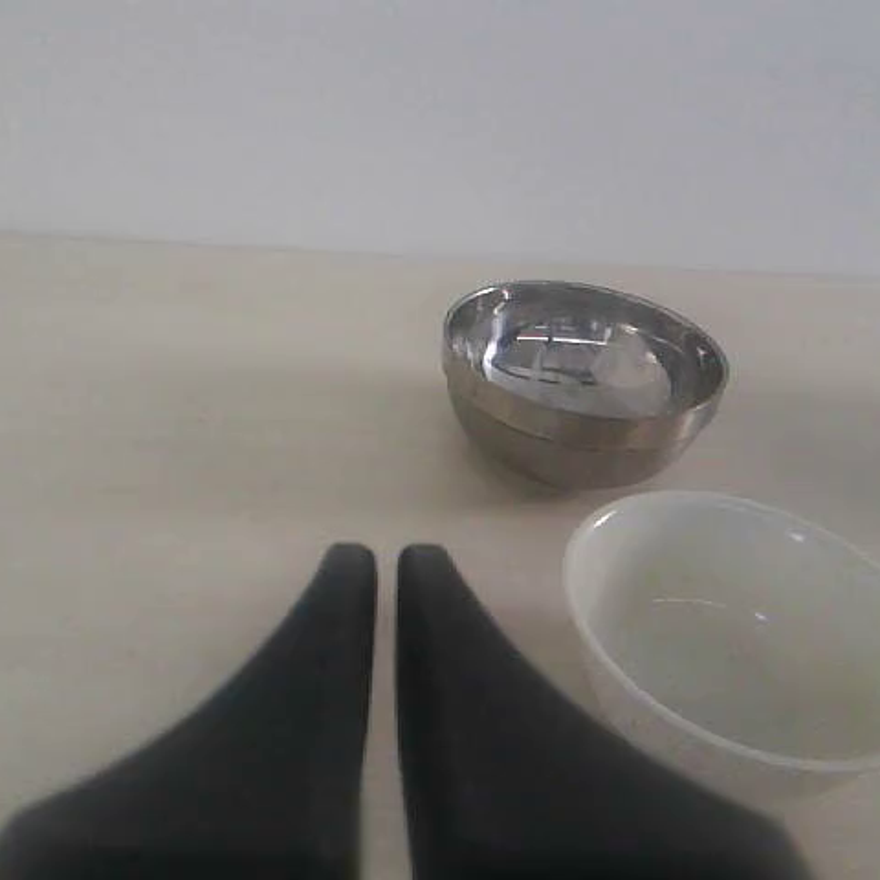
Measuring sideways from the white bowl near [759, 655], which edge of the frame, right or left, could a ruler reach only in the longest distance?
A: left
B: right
A: left
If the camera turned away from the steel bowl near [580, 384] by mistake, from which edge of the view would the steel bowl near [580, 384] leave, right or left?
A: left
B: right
B: right
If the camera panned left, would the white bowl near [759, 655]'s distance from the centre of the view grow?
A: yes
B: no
A: yes
